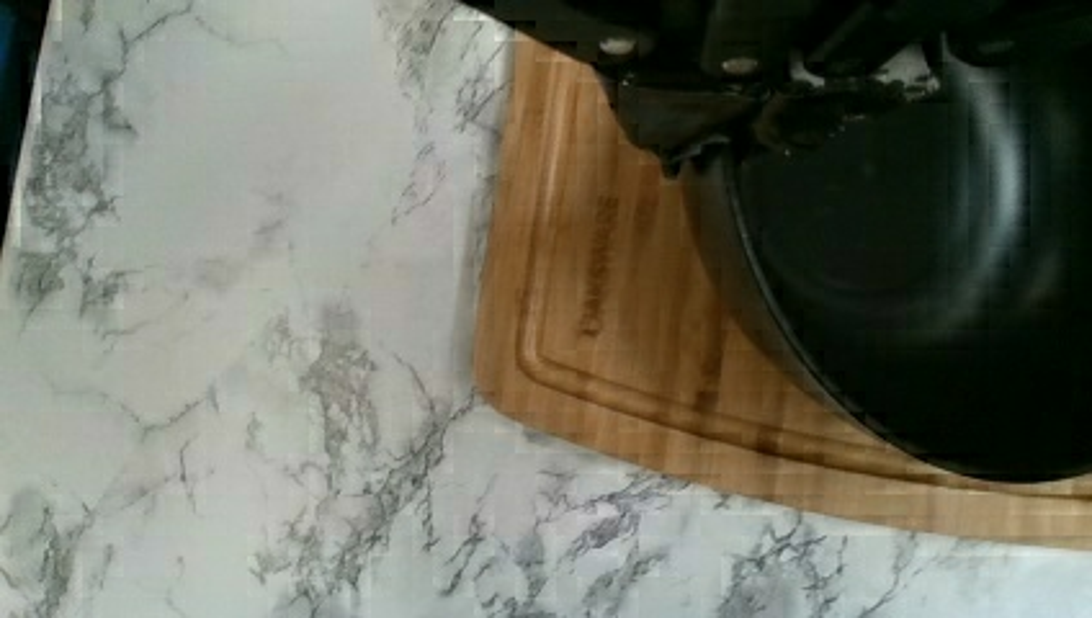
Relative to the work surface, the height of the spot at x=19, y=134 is 0.0 centimetres.
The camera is 29.2 centimetres above the work surface.
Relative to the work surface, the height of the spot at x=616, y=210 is 1.9 centimetres.
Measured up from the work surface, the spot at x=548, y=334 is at 1.9 centimetres.
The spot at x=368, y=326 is 0.0 centimetres above the work surface.
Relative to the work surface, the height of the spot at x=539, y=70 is 1.6 centimetres.
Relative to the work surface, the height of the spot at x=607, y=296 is 1.9 centimetres.
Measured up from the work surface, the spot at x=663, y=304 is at 1.9 centimetres.
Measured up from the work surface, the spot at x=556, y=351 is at 1.9 centimetres.
